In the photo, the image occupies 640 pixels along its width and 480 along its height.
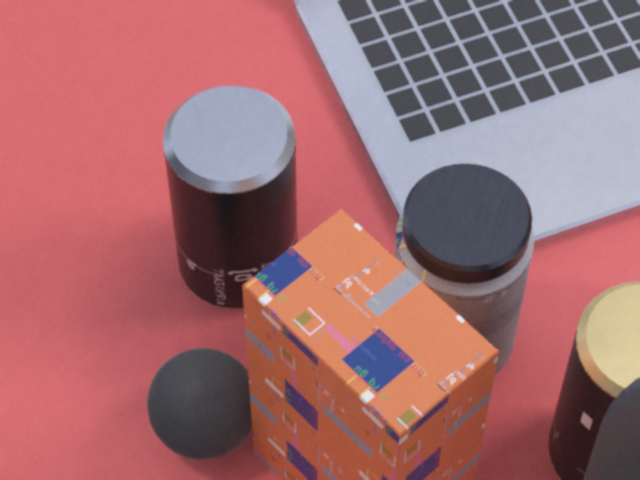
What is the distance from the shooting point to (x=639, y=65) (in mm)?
1018

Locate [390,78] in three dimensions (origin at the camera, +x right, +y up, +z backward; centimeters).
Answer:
(4.1, 9.4, -101.2)

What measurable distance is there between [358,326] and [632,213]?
0.941 feet

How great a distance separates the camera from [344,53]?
1.023m

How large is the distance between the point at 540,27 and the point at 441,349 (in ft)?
1.158

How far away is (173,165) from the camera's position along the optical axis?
0.850m

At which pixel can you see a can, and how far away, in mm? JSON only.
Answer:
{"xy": [230, 188], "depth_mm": 842}

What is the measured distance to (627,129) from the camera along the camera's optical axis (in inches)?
39.14

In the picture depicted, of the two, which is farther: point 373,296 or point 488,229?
point 488,229

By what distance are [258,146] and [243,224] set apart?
0.042 m

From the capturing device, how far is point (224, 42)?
1.042 m

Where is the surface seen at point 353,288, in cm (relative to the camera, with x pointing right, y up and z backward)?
(1.5, -2.1, -75.2)

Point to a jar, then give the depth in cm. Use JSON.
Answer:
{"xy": [471, 246], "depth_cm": 82.1}

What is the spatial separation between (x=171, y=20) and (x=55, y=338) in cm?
22.7

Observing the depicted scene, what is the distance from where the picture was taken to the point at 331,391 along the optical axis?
29.40 inches

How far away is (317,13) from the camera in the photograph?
1.039m

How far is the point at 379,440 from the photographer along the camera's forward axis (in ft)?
2.418

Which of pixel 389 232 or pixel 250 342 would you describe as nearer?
pixel 250 342

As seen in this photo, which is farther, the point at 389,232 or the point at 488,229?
the point at 389,232
